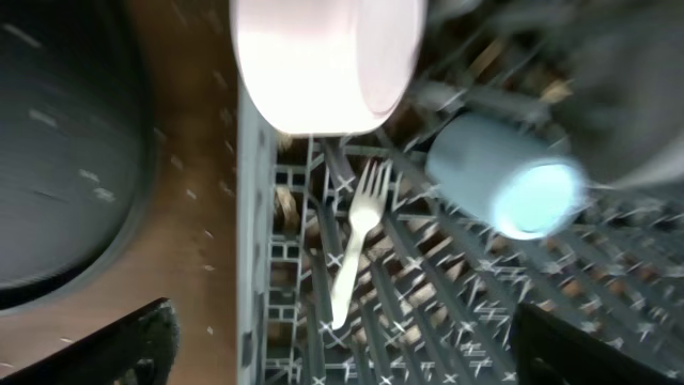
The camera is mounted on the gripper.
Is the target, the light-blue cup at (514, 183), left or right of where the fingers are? right
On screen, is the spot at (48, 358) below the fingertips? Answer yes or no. yes
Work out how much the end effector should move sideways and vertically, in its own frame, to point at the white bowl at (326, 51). 0.2 inches to the left and 2.5 inches up
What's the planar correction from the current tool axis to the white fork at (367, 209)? 0.8 inches to the right and 2.3 inches down
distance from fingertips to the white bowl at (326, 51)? 4.2 inches
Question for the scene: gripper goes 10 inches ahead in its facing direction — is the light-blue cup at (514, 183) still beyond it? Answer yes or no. no
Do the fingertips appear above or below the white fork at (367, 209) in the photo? below
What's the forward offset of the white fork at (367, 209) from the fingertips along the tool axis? 7.0 inches
